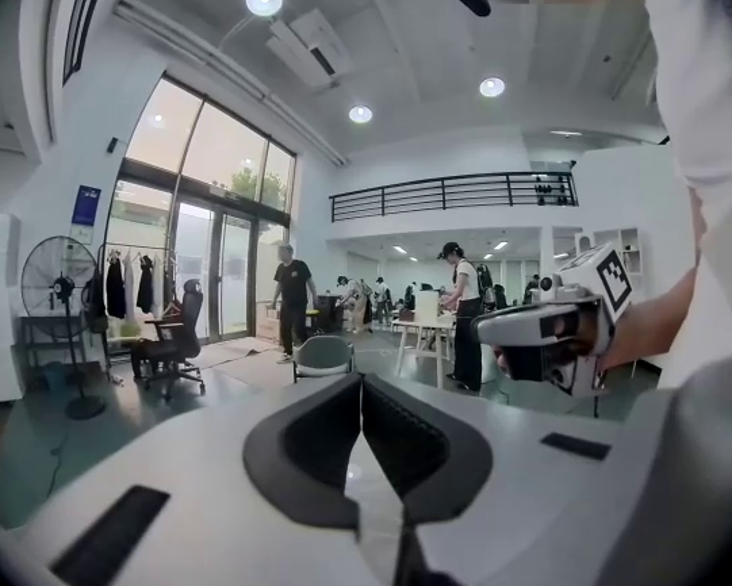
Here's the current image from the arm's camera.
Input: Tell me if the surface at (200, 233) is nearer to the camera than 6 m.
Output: yes
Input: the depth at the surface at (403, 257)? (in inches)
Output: 244.5 in
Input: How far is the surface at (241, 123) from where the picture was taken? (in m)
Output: 2.917 m
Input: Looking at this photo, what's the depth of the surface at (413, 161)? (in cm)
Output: 454.3 cm
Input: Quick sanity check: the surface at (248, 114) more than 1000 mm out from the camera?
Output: yes
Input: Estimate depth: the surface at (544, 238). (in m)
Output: 3.469 m
